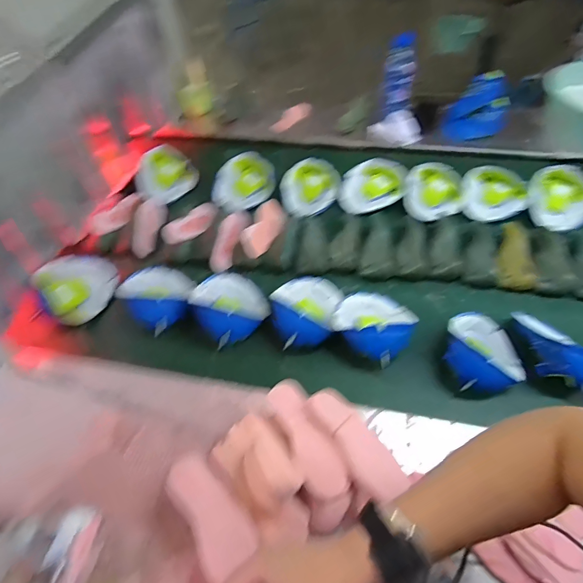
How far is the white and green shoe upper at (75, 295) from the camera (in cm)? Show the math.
Edges: (31, 282), (119, 282)
Physical size ≈ 18.2 cm
Apparent size = 119 - 31 = 88 px
Focal length ≈ 380 px
Depth = focal length · physical size / apparent size = 380 · 18.2 / 88 = 78.6 cm
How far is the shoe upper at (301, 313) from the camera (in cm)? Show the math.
Edges: (269, 296), (344, 296)
Physical size ≈ 14.4 cm
Apparent size = 344 - 269 = 75 px
Depth = focal length · physical size / apparent size = 380 · 14.4 / 75 = 73.0 cm
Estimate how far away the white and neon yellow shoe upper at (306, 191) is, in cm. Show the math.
Edges: (279, 187), (339, 187)
Physical size ≈ 15.0 cm
Apparent size = 339 - 279 = 60 px
Depth = focal length · physical size / apparent size = 380 · 15.0 / 60 = 95.0 cm
